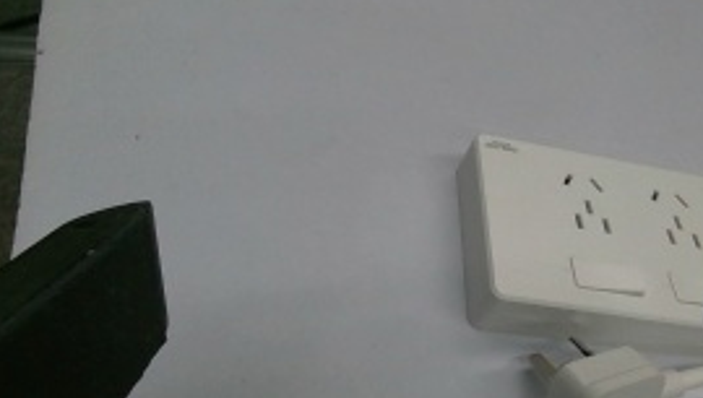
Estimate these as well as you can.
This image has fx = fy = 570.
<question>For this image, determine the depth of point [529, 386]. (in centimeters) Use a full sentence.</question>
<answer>From the viewpoint of this photo, point [529, 386] is 20.6 cm away.</answer>
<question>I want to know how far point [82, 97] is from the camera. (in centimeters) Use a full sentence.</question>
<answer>Point [82, 97] lies at roughly 25.7 cm from the camera.</answer>
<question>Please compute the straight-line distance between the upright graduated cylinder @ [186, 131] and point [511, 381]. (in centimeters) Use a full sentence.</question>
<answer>I can't spot any upright graduated cylinder.</answer>
